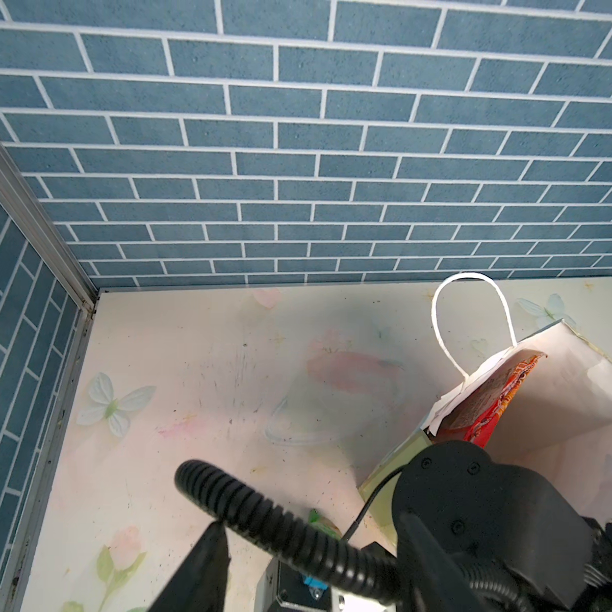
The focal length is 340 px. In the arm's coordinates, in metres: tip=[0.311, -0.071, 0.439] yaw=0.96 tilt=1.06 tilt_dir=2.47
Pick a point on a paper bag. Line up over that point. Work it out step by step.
Paper bag: at (576, 408)
Spot straight below the gripper: (313, 522)
Error right in the picture ≈ 0.327 m
Error up in the picture ≈ 0.134 m
Picture right, in the arm's axes = (cos(yaw), sin(yaw)) = (cos(0.96), sin(0.96)) = (0.574, 0.819)
Picture up, in the arm's axes = (-sin(yaw), cos(yaw)) = (-0.819, 0.574)
Move = error right · picture right + error up · picture up = 0.327 · (0.574, 0.819) + 0.134 · (-0.819, 0.574) = (0.078, 0.345) m
New position = tip + move = (0.311, -0.071) + (0.078, 0.345) = (0.389, 0.274) m
Distance to move = √(0.078² + 0.345²) = 0.354 m
Already lined up (within 0.02 m)? 0.354 ≥ 0.02, so no
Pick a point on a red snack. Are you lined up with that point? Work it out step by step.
Red snack: at (496, 403)
Spot straight below the gripper: (313, 522)
Error right in the picture ≈ 0.223 m
Error up in the picture ≈ 0.131 m
Picture right, in the arm's axes = (cos(yaw), sin(yaw)) = (cos(0.96), sin(0.96)) = (0.574, 0.819)
Picture up, in the arm's axes = (-sin(yaw), cos(yaw)) = (-0.819, 0.574)
Move = error right · picture right + error up · picture up = 0.223 · (0.574, 0.819) + 0.131 · (-0.819, 0.574) = (0.021, 0.258) m
New position = tip + move = (0.311, -0.071) + (0.021, 0.258) = (0.332, 0.187) m
Distance to move = √(0.021² + 0.258²) = 0.259 m
Lined up (within 0.02 m)? 0.259 ≥ 0.02, so no
